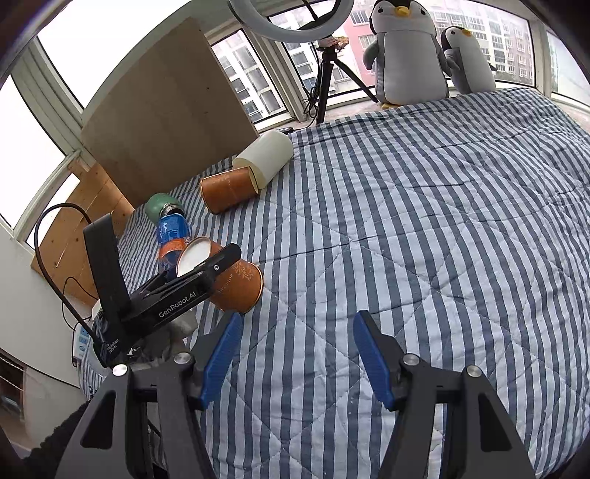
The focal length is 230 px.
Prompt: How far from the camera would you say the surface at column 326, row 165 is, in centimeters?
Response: The surface at column 326, row 165 sits about 35.2 centimeters away.

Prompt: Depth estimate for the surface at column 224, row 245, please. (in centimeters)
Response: The depth is 34.4 centimeters.

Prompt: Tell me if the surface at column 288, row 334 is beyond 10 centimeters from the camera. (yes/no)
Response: Yes

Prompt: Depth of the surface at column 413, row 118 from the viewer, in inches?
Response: 13.2 inches, roughly.

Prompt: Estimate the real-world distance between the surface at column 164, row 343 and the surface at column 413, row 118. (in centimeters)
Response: Just about 51.3 centimeters.

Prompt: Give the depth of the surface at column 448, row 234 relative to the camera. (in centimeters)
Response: Close to 20.8 centimeters.

